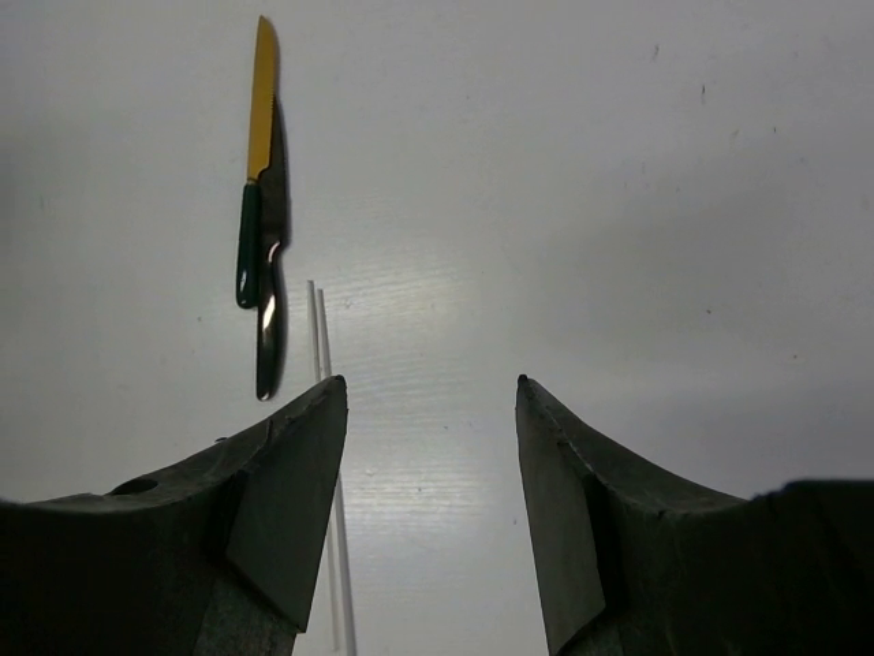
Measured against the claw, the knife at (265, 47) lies left.
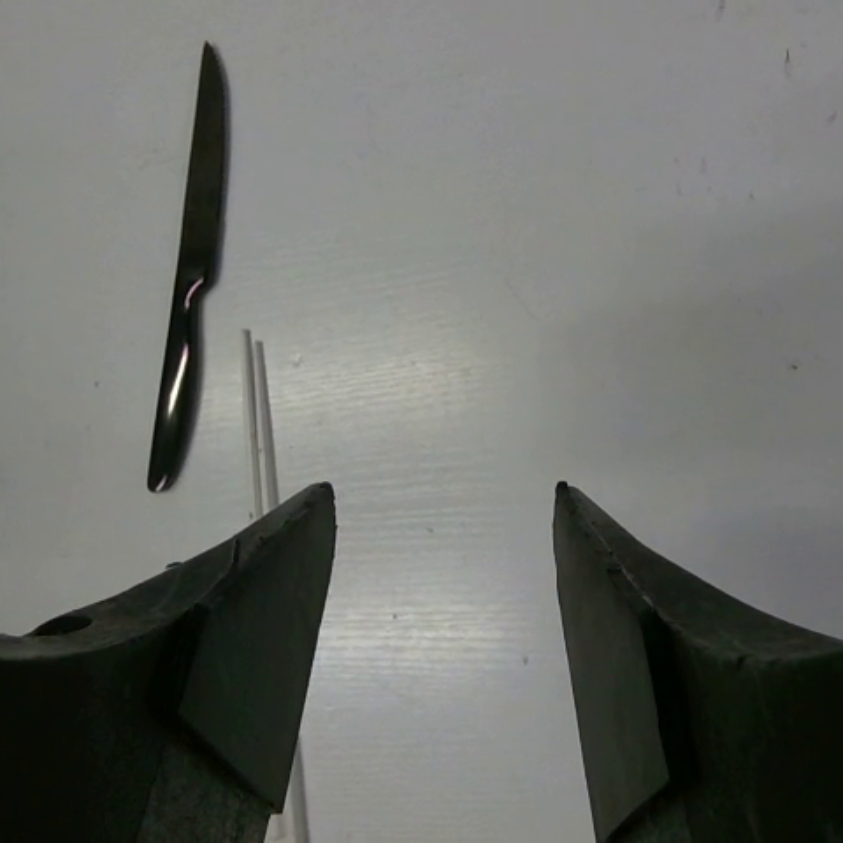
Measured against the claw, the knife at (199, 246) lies left.
